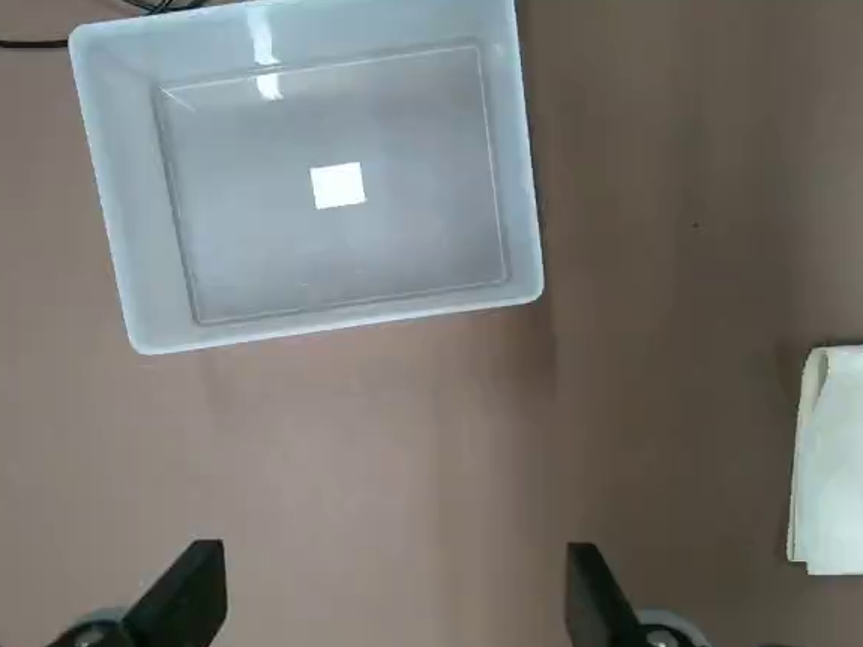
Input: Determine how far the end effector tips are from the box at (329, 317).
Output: I'd put it at 345 mm.
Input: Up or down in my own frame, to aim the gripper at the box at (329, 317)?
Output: Go up.
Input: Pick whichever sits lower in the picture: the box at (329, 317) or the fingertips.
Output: In the picture, the fingertips appear lower than the box at (329, 317).
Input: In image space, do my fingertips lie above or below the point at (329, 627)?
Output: The fingertips appear above the point at (329, 627) in the photo.
